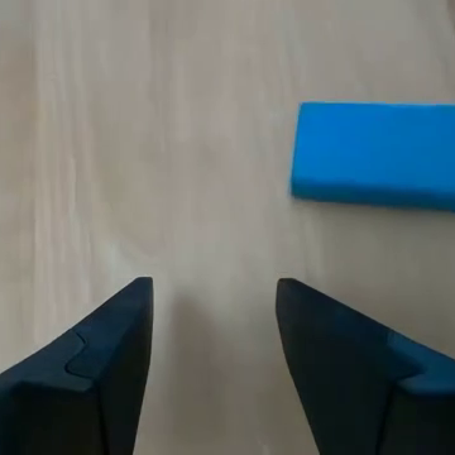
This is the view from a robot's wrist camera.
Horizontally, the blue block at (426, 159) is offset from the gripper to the right.
